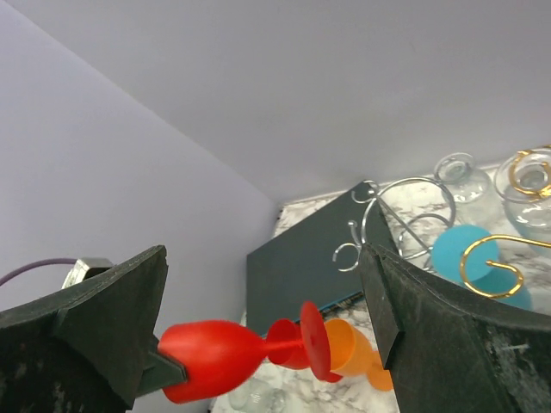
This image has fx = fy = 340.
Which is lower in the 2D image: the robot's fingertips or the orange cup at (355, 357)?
The orange cup at (355, 357)
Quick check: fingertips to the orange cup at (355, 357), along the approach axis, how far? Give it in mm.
Roughly 78 millimetres
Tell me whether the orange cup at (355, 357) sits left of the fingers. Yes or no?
No
